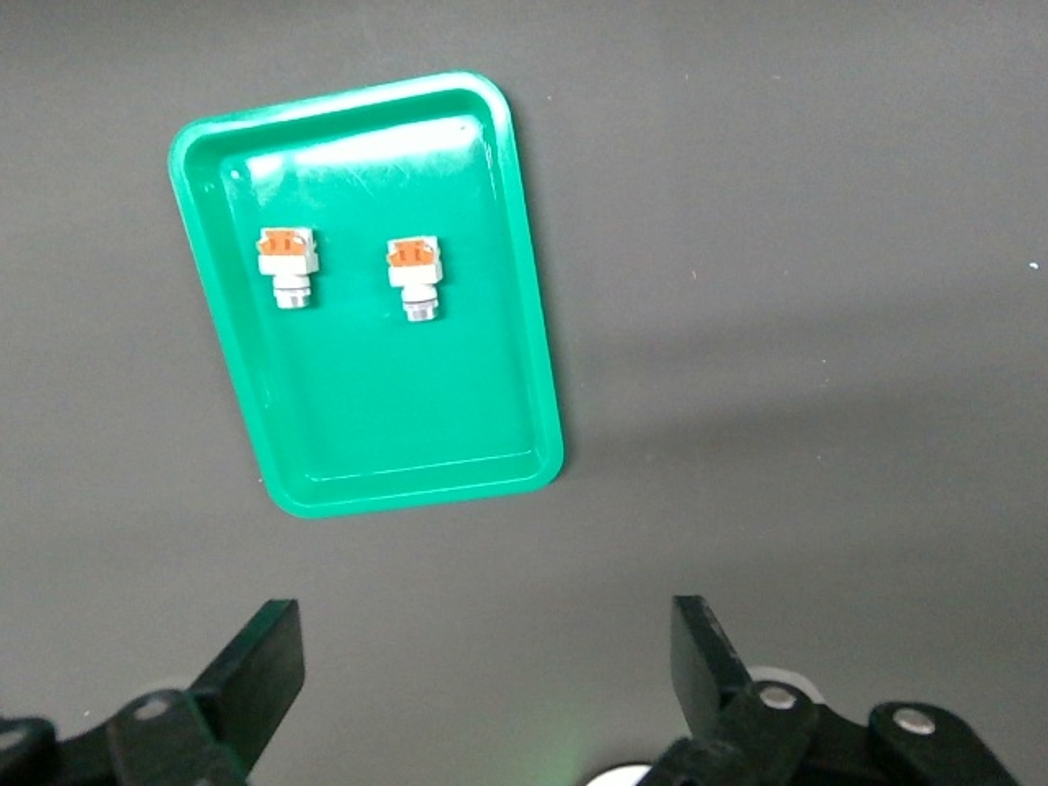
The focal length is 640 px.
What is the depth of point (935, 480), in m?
0.55
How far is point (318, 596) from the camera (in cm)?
62.2
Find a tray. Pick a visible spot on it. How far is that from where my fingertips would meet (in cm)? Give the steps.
Where the fingertips would meet: pixel (489, 639), depth ≈ 16.4 cm
Tray: pixel (377, 410), depth ≈ 55.7 cm
Forward = object depth - fingertip depth = 55.7 - 16.4 = 39.3 cm
Right of the fingertips ≈ -12.3 cm
Down from the fingertips ≈ -5.3 cm
Total distance = sqrt(forward^2 + right^2 + down^2) = sqrt(39.3^2 + (-12.3)^2 + (-5.3)^2) = 41.5 cm
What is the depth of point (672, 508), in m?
0.57
